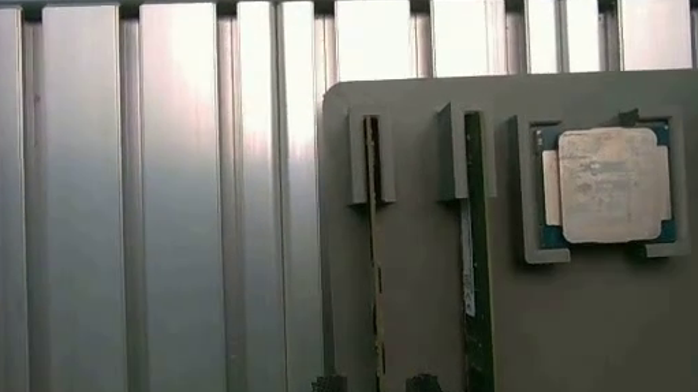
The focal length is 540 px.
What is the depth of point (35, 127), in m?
0.220
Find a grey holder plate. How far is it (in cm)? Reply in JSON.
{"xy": [423, 216], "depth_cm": 21.4}
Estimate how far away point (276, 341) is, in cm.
21.8
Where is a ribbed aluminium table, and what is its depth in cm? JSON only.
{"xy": [109, 216], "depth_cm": 21.8}
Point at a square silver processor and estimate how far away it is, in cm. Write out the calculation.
Pixel: (608, 187)
Edges: (544, 189), (669, 182)
Size in the image = √((669 - 544)² + (189 - 182)²) = 125 px
Actual size ≈ 4.8 cm
Depth = focal length · actual size / size in the image = 540 · 4.8 / 125 = 20.7 cm
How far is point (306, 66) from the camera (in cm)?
22.2
